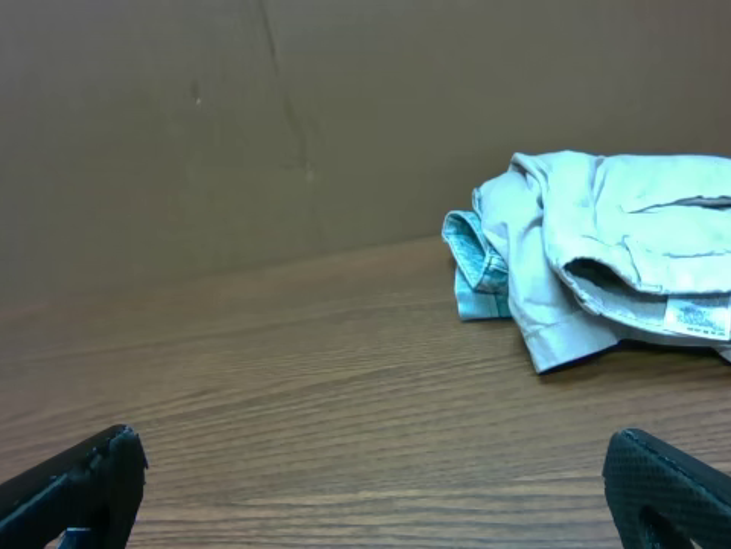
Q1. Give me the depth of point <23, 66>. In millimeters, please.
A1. 542 mm.

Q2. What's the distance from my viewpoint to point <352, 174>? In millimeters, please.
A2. 595 mm.

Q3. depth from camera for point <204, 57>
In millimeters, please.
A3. 529 mm.

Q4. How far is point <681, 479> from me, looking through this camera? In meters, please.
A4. 0.07 m.

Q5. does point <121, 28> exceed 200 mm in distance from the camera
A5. Yep.

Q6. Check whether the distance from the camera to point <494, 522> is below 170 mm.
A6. Nope.

